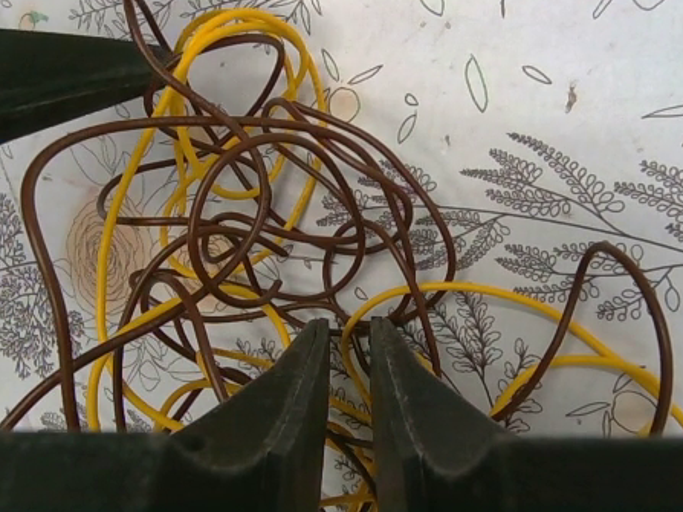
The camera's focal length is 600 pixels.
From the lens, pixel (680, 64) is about 11.8 centimetres away.
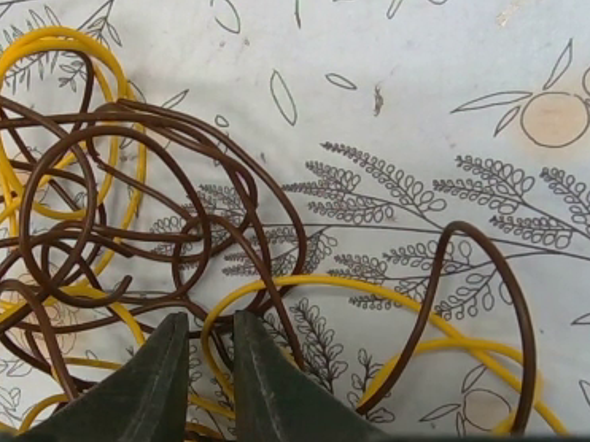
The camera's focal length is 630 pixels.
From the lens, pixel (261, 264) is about 14.6 centimetres away.
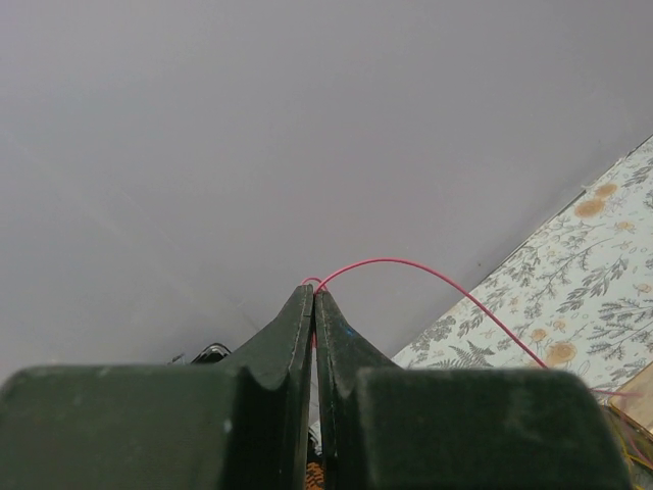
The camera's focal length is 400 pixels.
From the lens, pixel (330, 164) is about 52.7 centimetres away.
